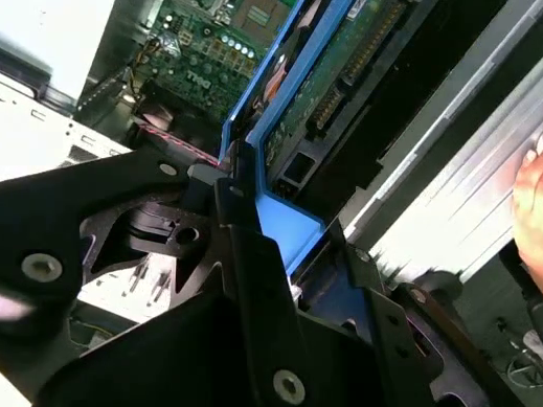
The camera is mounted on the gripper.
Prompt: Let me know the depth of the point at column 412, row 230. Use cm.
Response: 55.7 cm

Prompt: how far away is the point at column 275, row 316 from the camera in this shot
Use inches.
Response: 3.1 in

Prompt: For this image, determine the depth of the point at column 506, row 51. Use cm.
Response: 28.2 cm

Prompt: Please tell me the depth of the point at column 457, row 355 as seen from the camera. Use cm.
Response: 10.7 cm

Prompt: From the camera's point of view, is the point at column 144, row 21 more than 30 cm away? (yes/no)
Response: yes

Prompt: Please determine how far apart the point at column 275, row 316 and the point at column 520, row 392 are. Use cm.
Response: 228.8 cm

